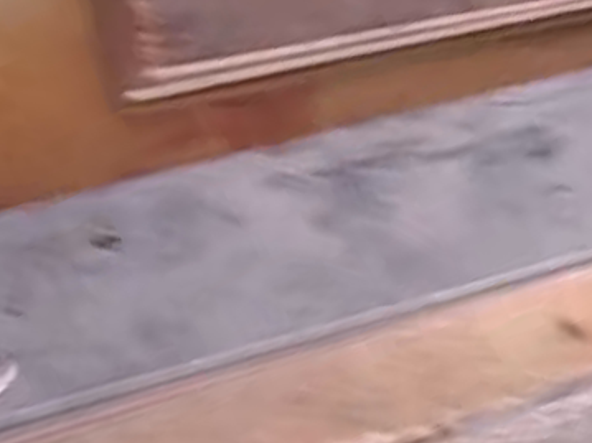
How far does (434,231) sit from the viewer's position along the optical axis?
2.820 feet

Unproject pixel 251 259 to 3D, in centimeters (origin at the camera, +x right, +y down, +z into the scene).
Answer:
(-3.4, 2.9, 83.5)

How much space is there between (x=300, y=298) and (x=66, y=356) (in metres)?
0.180

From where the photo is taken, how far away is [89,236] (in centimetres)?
82.2

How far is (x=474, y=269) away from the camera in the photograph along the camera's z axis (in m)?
0.856

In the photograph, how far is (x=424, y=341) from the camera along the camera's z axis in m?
0.898

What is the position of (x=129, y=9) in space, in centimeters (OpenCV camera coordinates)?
(-13.4, -17.2, 87.3)

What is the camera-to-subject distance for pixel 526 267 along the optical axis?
2.848 ft

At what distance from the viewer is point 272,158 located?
2.840 ft

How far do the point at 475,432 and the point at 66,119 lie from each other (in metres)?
0.799

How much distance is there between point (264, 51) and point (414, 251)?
8.07 inches

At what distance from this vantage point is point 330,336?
0.841 m

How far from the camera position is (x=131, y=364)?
2.630 feet

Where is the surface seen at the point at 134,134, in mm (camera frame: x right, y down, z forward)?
(-134, -73, 902)

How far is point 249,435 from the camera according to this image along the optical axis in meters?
0.875
